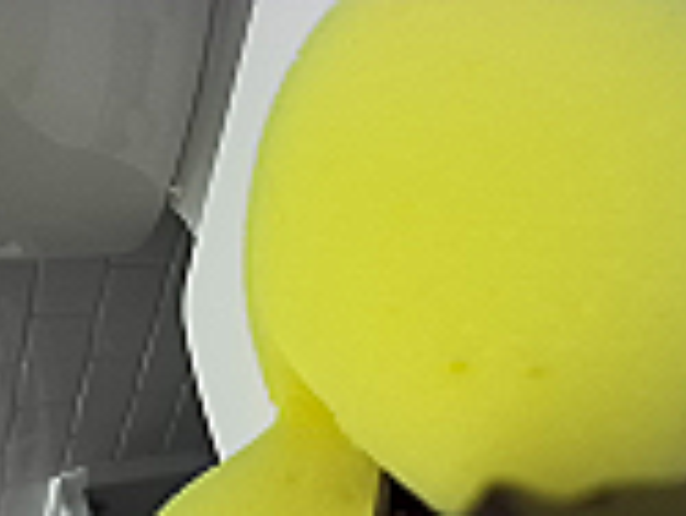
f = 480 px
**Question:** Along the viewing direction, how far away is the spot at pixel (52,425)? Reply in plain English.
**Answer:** It's roughly 758 mm from the lens.

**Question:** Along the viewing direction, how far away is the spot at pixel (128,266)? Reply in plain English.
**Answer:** It's roughly 672 mm from the lens.

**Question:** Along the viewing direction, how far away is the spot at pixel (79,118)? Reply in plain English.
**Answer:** It's roughly 361 mm from the lens.

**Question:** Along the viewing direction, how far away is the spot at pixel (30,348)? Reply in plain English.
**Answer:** It's roughly 668 mm from the lens.

